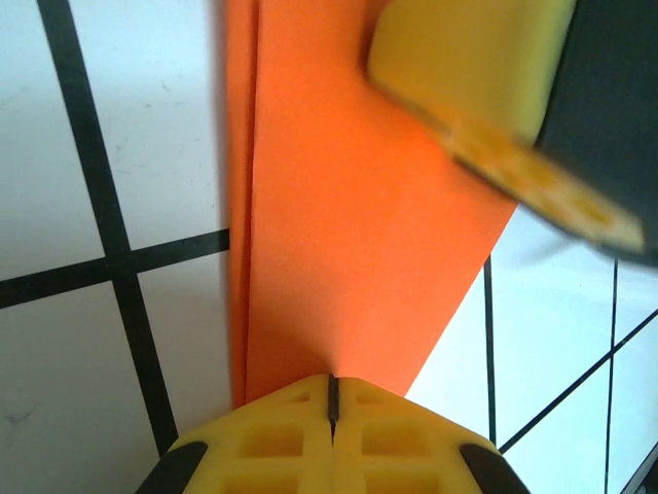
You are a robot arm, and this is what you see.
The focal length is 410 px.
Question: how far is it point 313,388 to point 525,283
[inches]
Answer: 4 inches

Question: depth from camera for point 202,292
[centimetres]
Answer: 8 centimetres

